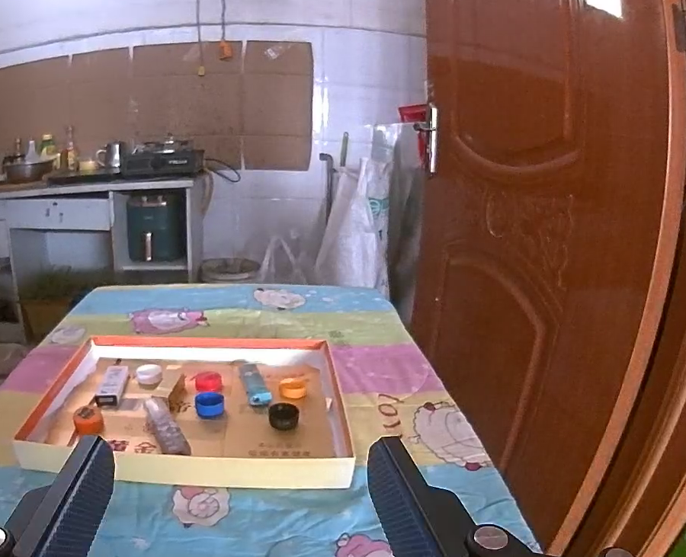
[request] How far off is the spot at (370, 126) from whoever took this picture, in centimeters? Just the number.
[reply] 232.0
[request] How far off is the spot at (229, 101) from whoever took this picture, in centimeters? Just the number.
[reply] 216.3
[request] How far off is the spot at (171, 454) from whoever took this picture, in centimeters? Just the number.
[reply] 36.3
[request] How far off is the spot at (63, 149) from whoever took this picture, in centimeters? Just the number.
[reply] 205.2
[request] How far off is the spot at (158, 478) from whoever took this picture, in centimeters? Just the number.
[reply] 34.1
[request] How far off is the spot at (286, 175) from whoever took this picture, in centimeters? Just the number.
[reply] 230.9
